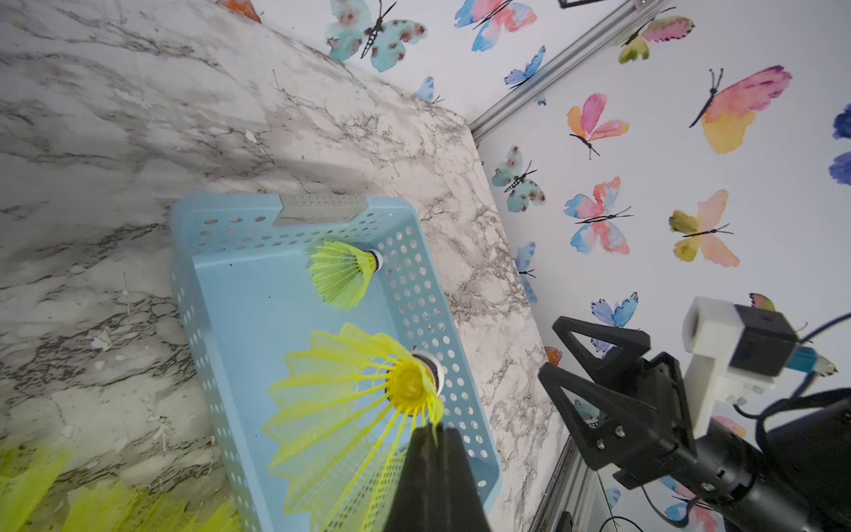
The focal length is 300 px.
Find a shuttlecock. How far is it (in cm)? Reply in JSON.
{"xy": [344, 267], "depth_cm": 31.2}
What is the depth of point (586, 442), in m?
0.216
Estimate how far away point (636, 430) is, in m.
0.196
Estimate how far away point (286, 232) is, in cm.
25.0
